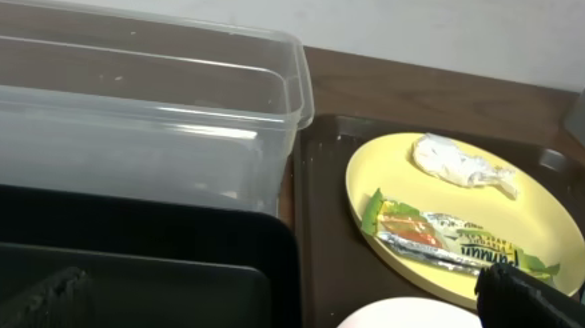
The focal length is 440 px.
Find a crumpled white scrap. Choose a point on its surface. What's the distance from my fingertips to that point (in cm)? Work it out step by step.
Where the fingertips would meet: pixel (279, 289), depth: about 9.5 cm
Crumpled white scrap: pixel (461, 162), depth: about 38.3 cm
Ahead = object depth - fingertip depth = 38.3 - 9.5 = 28.8 cm
Right of the fingertips: about 15.8 cm
Down from the fingertips: about -1.0 cm
Distance = sqrt(ahead^2 + right^2 + down^2) = sqrt(28.8^2 + 15.8^2 + (-1.0)^2) = 32.9 cm
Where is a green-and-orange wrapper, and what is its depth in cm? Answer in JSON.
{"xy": [454, 244], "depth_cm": 31.3}
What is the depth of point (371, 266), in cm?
30.1
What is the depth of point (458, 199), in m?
0.371
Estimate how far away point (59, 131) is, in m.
0.246
